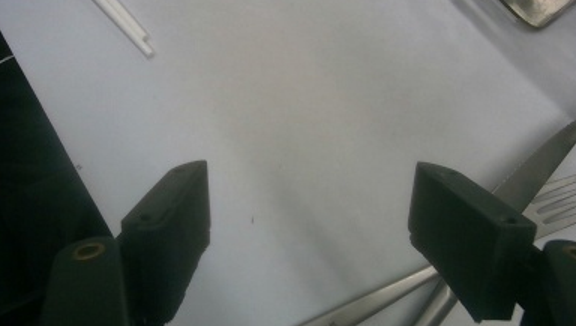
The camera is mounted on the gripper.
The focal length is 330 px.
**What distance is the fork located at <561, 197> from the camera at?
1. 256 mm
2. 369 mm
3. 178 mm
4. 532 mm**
3

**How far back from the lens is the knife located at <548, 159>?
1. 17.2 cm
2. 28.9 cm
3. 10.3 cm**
1

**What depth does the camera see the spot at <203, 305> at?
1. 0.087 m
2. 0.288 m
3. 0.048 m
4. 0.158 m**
4

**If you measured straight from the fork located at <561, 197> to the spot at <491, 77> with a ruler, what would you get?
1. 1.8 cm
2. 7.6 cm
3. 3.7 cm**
2

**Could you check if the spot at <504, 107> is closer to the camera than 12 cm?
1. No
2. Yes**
1

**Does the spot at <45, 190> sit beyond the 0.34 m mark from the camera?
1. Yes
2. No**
2

